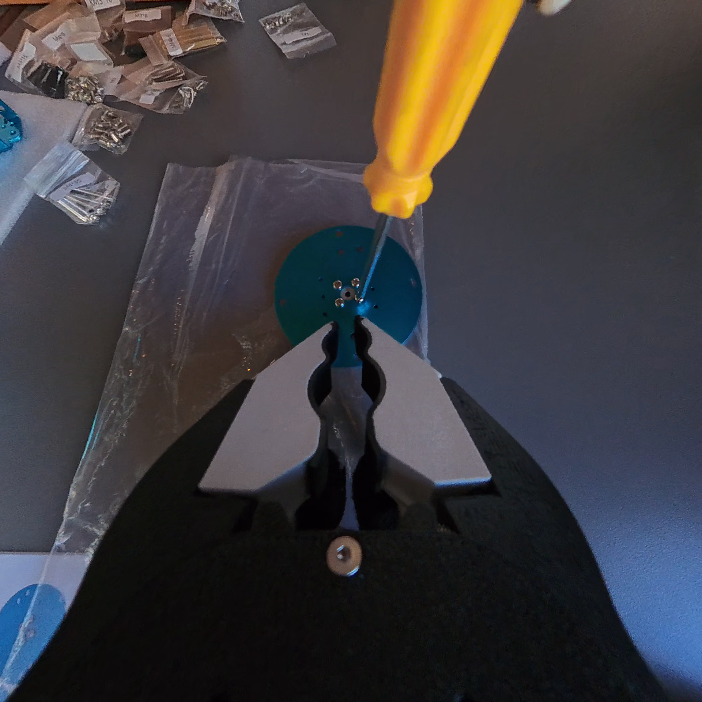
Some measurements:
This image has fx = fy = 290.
1. The point at 127,50 and the point at 154,257: which of them is farther from the lens?
point at 127,50
2. What distance separates the point at 288,340 from the camera? Answer in inches.
6.3
3. I'd like to know the distance between the point at 127,50 and the point at 288,340. Answer in inches.
11.3
4. Need to know the nearer one: the point at 131,154 or the point at 429,272.
point at 429,272
5. From the camera, how far is the point at 193,250? Answer in inches.
7.2
